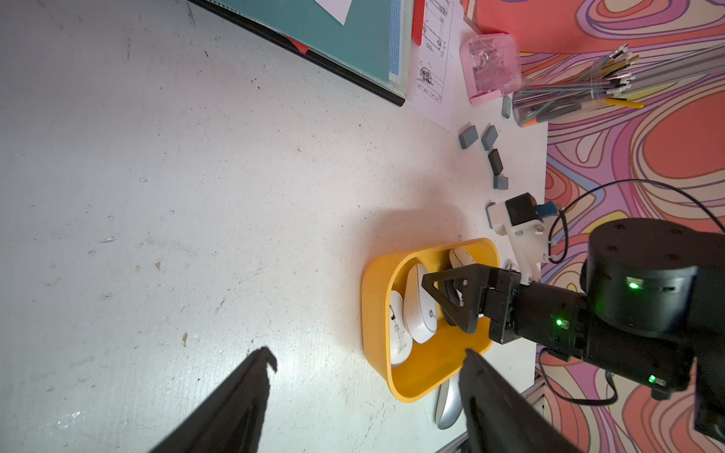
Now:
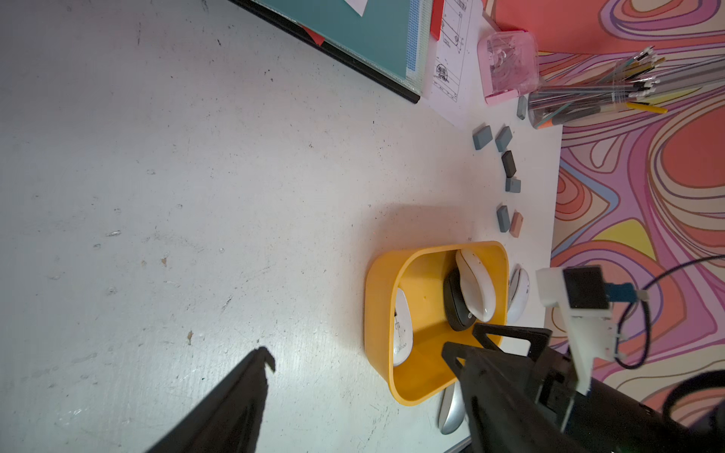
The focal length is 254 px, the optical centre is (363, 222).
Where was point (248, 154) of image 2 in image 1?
[238, 160]
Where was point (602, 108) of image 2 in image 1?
[582, 105]
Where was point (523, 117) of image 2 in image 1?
[508, 116]
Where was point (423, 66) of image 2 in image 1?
[406, 70]
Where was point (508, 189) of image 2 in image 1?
[495, 186]
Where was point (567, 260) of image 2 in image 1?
[558, 253]
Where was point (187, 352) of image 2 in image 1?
[183, 354]
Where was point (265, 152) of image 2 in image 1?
[254, 157]
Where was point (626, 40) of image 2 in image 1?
[603, 39]
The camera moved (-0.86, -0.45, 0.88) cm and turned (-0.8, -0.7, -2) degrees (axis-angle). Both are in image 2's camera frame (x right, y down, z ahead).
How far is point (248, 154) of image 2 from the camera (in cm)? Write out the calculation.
Same point in image 1: (238, 160)
Lens distortion: small
Corrected for the turn = (238, 160) rotated by (0.8, 0.7, 2) degrees = (244, 152)
Disparity in x = 244 - 248 = -4 px, too small to triangulate
Depth ≈ 22.7 cm
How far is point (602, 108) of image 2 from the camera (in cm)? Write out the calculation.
Same point in image 1: (582, 105)
Lens distortion: small
Corrected for the turn = (582, 105) rotated by (0.8, 0.7, 2) degrees = (593, 107)
Disparity in x = 593 - 602 = -9 px, too small to triangulate
Depth ≈ 47.5 cm
